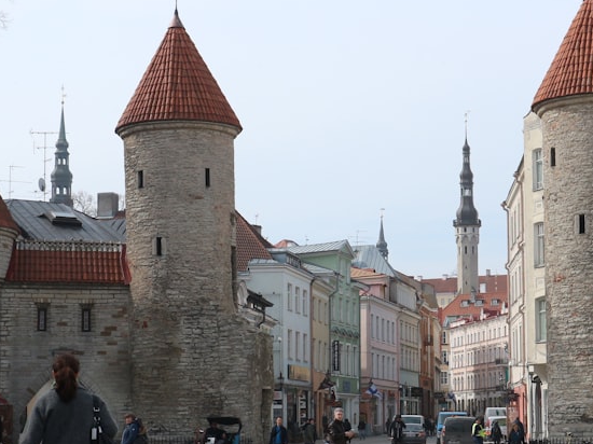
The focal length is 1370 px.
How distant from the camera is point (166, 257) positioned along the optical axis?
45.8 metres

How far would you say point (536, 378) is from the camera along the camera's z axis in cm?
5564

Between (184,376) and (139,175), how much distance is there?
23.1 feet

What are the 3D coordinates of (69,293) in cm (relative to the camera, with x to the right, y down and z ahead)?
(-769, 243, 4654)

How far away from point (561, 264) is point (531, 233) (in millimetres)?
18808

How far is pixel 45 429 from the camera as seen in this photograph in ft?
31.3

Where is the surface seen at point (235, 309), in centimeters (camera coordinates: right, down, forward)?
(-208, 301, 4686)

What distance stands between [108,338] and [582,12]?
1920 centimetres

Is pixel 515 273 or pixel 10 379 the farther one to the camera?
pixel 515 273

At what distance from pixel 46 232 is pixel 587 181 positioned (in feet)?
107

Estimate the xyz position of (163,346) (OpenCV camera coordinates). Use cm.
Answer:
(-443, 414, 4555)

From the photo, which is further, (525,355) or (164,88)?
(525,355)

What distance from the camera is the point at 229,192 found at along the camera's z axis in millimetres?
46956

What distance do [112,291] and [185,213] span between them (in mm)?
3773

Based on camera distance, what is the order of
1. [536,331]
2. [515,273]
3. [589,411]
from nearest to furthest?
[589,411] → [536,331] → [515,273]

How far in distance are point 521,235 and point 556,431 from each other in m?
23.5

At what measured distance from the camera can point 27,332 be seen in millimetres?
46304

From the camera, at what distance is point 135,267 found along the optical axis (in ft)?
153

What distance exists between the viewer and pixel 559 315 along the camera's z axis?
42301 millimetres

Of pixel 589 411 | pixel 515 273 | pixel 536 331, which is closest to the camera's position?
pixel 589 411

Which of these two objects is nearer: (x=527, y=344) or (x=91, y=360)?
(x=91, y=360)

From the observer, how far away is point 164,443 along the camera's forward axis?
148ft

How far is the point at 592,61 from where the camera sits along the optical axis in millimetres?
43055
